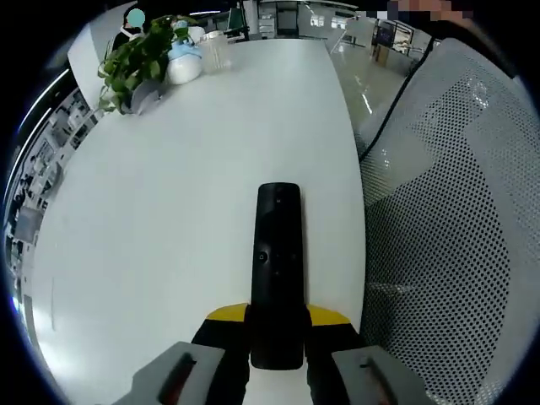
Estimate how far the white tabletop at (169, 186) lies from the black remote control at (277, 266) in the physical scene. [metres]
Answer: 0.169
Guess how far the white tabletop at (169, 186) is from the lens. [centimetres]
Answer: 18.7
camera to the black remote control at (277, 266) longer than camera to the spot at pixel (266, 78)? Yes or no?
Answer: no
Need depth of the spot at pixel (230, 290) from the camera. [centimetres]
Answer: 13.4
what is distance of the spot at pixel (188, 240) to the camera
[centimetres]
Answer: 15.5
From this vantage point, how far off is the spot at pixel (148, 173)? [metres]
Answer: 0.202
